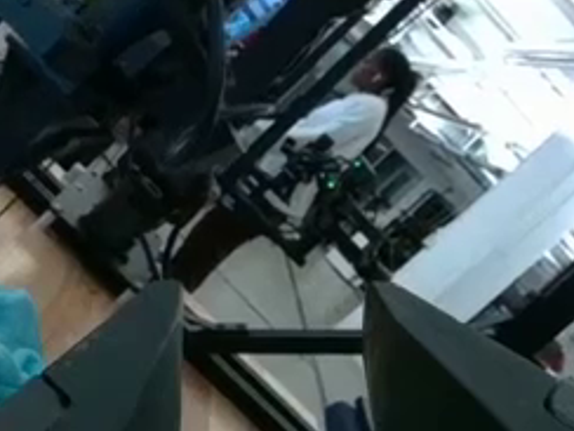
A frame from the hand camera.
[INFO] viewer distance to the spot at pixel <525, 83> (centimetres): 468.6
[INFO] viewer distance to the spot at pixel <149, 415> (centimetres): 7.3
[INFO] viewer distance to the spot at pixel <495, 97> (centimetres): 472.4
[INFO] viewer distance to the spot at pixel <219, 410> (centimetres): 74.4
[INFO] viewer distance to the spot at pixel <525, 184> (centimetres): 383.0
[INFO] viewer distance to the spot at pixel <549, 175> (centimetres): 383.6
